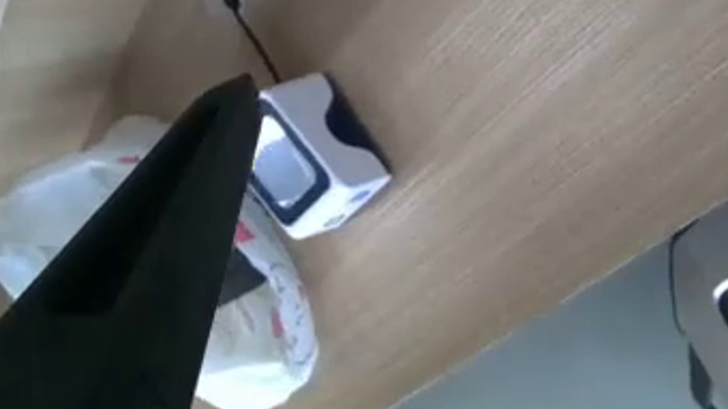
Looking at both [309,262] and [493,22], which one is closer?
[493,22]

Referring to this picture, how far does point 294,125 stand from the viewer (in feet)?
1.836

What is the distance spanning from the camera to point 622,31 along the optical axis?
1.327 ft

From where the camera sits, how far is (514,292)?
1.727 ft

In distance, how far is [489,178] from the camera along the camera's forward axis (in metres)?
0.509

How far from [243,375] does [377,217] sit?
0.693 ft

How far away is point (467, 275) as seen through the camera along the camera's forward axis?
1.812 feet

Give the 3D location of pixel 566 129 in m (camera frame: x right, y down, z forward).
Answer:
(0.136, -0.050, 0.453)

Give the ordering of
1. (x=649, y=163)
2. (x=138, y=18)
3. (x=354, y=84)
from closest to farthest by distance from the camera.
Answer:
(x=649, y=163) → (x=354, y=84) → (x=138, y=18)

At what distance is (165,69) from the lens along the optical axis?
2.485ft

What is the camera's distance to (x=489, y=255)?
53.2 centimetres

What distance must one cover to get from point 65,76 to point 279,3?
282 mm

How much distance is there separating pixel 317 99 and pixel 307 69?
0.043m

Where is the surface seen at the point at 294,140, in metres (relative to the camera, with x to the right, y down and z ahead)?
(-0.053, -0.052, 0.563)

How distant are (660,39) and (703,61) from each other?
0.093ft

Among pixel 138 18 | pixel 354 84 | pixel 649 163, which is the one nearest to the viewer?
pixel 649 163

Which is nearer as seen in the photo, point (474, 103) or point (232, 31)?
point (474, 103)

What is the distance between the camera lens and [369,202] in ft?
1.986

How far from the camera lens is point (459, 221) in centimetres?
54.2

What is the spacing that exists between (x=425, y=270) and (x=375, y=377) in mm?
143

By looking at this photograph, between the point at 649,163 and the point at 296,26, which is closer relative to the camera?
the point at 649,163

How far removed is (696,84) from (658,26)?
42mm

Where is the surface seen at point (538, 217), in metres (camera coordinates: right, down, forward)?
(0.125, 0.009, 0.490)
